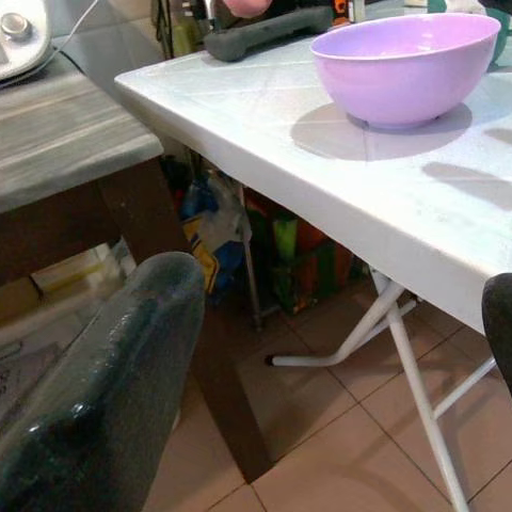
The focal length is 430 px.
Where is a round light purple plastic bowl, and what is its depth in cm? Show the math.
Pixel: (399, 72)
Edge pixels: (323, 83), (490, 60)
Size in pixels = √((490 - 323)² + (83 - 60)²) = 169 px
True size ≈ 12.4 cm
Depth = focal length · true size / size in pixels = 430 · 12.4 / 169 = 31.6 cm
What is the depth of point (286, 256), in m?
1.015
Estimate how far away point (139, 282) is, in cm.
7.8
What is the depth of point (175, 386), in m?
0.084
